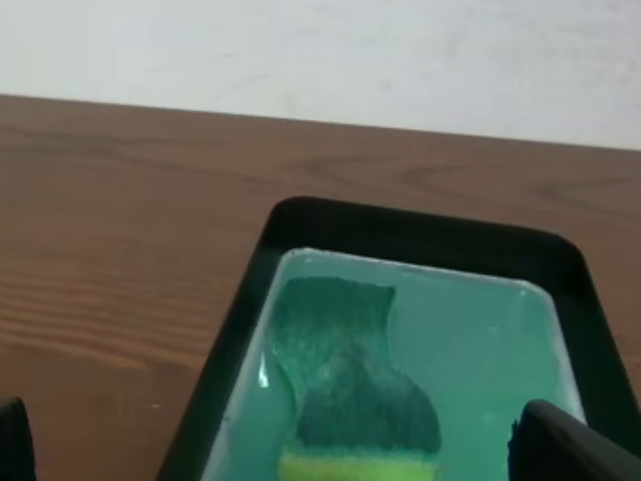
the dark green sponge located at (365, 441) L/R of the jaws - Right
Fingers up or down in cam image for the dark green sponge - Down
